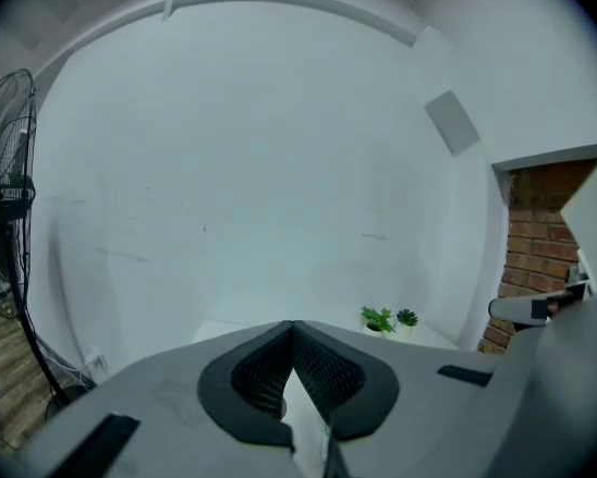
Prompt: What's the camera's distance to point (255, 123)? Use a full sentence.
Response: The range from the camera to point (255, 123) is 14.8in.

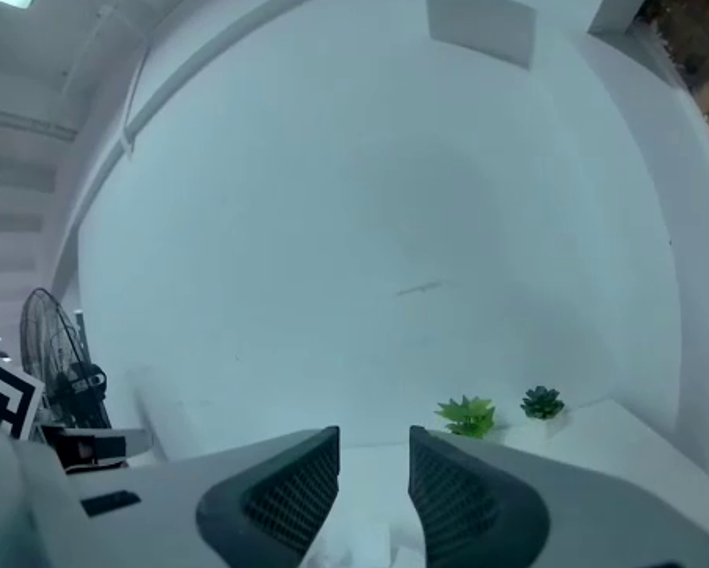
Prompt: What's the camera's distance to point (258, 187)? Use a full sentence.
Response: The range from the camera to point (258, 187) is 20.9in.

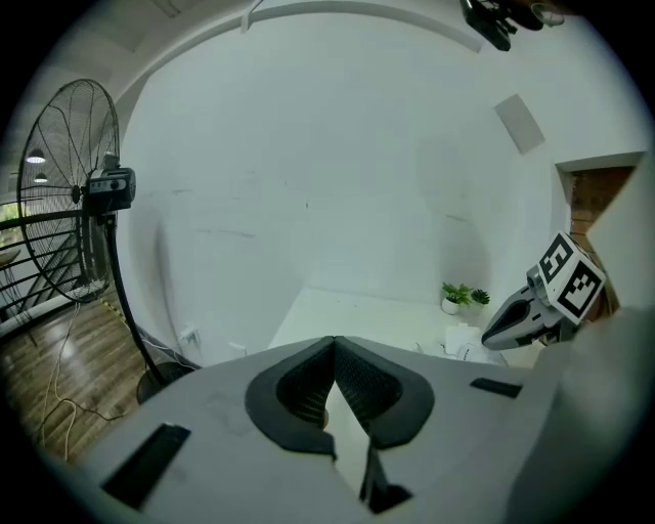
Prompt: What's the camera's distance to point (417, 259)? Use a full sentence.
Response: The range from the camera to point (417, 259) is 17.3in.

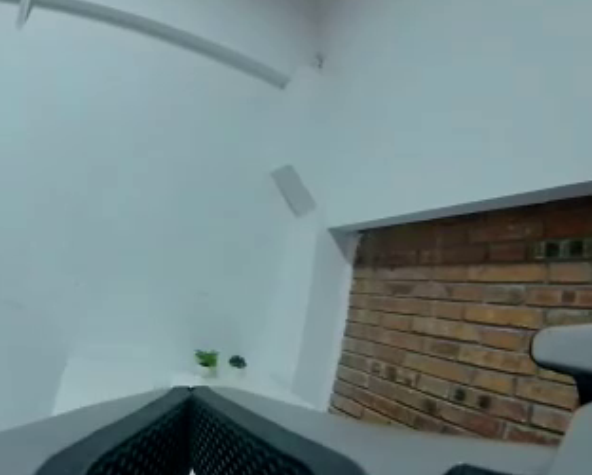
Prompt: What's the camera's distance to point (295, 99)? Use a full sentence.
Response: The range from the camera to point (295, 99) is 49.6in.

